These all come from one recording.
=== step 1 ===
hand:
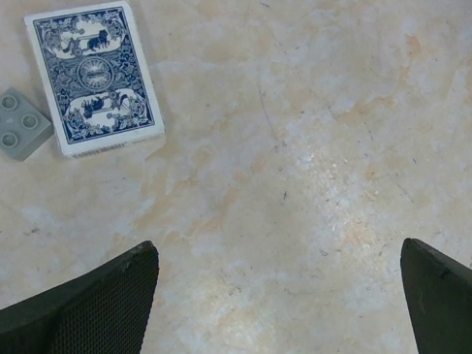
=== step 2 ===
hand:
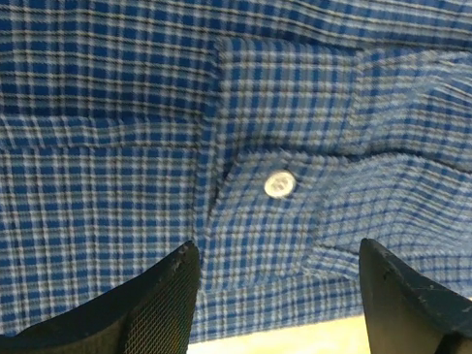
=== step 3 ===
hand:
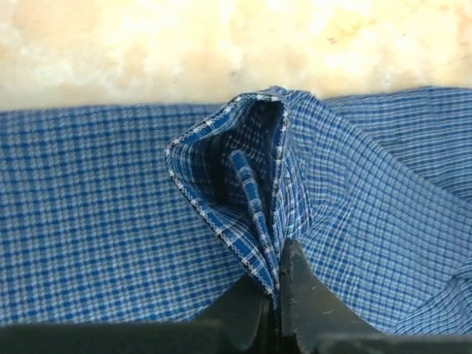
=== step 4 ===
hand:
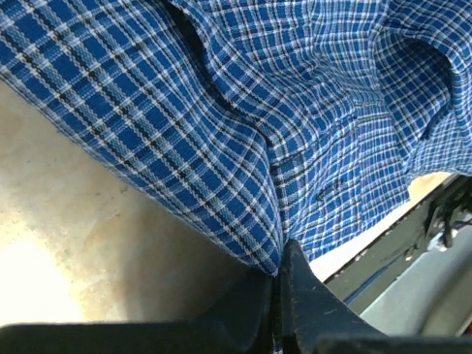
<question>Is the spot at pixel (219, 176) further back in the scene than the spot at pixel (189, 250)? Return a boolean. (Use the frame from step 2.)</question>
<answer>true</answer>
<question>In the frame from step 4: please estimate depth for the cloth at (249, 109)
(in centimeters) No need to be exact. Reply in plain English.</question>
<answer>Around 13 cm.</answer>
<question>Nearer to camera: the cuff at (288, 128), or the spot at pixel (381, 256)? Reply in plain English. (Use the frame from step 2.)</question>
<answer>I'd say the spot at pixel (381, 256).</answer>
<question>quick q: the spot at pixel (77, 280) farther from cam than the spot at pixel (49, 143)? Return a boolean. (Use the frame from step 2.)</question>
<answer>true</answer>
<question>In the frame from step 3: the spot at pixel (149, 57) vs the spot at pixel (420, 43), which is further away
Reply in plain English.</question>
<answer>The spot at pixel (420, 43) is further.</answer>
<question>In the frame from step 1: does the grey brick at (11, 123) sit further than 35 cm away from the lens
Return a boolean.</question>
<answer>false</answer>
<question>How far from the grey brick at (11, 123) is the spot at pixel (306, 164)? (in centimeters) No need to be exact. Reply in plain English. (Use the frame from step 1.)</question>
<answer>Just about 20 cm.</answer>
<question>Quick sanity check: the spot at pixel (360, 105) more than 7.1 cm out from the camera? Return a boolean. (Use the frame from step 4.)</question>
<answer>true</answer>
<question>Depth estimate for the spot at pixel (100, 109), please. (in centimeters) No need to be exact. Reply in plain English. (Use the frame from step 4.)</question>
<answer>Close to 11 cm.</answer>
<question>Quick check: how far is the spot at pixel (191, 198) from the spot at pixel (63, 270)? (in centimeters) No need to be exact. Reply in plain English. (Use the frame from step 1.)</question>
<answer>Estimated: 10 cm.</answer>
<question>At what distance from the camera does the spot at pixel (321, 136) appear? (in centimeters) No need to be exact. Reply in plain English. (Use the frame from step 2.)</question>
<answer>17 cm from the camera.</answer>
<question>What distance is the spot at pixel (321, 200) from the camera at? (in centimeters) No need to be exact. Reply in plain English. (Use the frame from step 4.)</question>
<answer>I'd say 16 cm.</answer>
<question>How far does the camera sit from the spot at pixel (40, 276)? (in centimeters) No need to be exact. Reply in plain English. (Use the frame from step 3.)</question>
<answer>It's roughly 26 cm from the lens.</answer>
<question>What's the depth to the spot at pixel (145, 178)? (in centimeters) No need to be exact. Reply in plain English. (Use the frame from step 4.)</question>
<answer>It's roughly 12 cm from the lens.</answer>
